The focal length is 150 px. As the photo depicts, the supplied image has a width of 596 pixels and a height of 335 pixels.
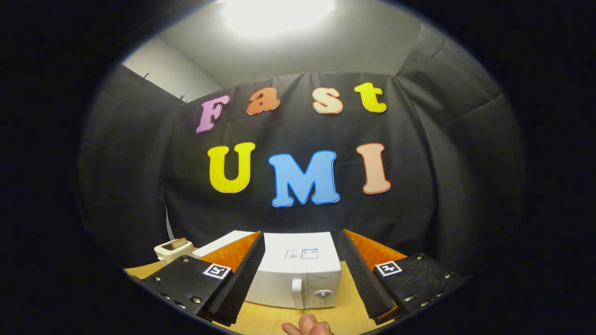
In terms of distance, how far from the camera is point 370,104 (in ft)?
2.576

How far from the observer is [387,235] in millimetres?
637

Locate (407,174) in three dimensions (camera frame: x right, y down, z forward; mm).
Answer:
(547, 7, 662)

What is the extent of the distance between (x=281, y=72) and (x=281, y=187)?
6.863ft

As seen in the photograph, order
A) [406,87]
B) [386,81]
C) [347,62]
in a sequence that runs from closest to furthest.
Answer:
1. [406,87]
2. [386,81]
3. [347,62]

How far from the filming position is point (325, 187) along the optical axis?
2.377 ft

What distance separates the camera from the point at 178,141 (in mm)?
871

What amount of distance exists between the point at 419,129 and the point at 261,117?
942mm

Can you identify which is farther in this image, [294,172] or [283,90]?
[283,90]

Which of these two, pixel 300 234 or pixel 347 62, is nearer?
pixel 300 234

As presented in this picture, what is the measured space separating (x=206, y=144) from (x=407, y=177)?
122.2cm

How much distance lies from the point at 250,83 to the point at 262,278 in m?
1.291

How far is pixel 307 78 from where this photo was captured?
2.866 feet

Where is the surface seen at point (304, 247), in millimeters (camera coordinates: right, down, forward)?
(6, 252, 406)

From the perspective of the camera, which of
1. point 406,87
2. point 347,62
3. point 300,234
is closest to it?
point 300,234

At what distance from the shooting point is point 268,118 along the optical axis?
831 millimetres

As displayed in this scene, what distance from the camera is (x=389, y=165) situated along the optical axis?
70.3 centimetres

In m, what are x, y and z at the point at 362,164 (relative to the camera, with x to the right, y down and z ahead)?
(0.298, -0.049, 0.725)

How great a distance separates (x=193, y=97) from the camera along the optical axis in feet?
4.476

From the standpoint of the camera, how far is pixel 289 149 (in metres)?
0.778

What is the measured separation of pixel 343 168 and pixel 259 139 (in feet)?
1.599

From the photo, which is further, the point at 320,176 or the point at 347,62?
the point at 347,62

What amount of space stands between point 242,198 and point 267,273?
560mm
